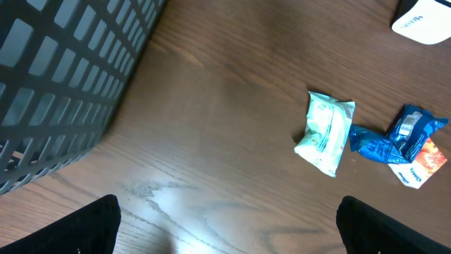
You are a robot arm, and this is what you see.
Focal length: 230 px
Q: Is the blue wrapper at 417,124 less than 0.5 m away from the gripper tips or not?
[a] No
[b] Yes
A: [b] Yes
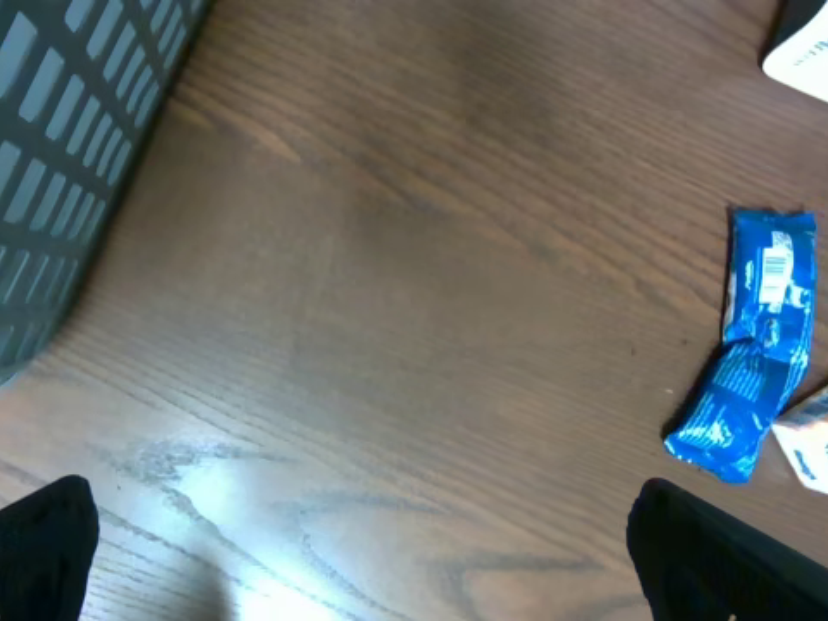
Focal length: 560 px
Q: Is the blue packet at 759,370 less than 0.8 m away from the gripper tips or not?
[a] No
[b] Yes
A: [b] Yes
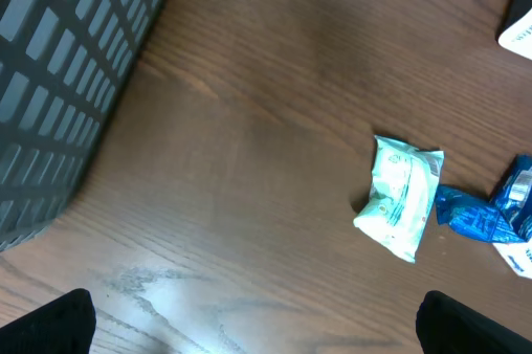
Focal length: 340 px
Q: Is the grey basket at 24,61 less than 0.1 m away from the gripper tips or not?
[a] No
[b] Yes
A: [a] No
